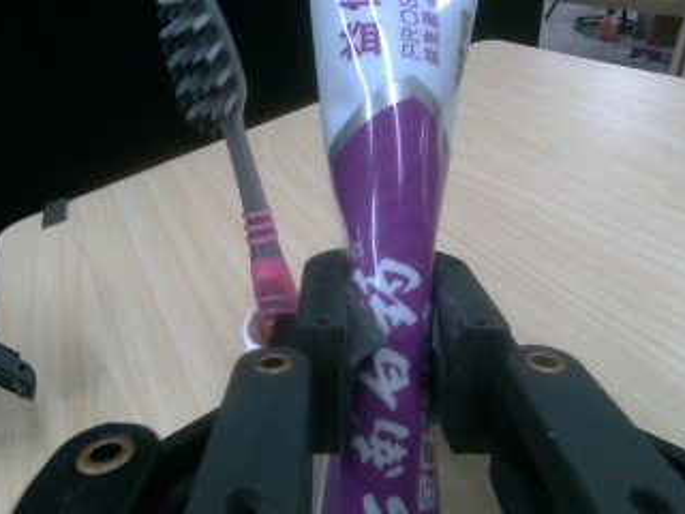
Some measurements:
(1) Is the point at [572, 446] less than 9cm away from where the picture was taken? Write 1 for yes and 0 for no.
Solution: 1
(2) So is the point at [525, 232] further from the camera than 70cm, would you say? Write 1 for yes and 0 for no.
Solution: 0
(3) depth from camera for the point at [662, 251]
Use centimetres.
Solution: It's 26.7cm away.
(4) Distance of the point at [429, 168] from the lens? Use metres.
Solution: Approximately 0.092m.
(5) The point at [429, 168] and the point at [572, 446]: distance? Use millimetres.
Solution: ~55mm
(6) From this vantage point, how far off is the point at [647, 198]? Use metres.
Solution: I'd estimate 0.304m.
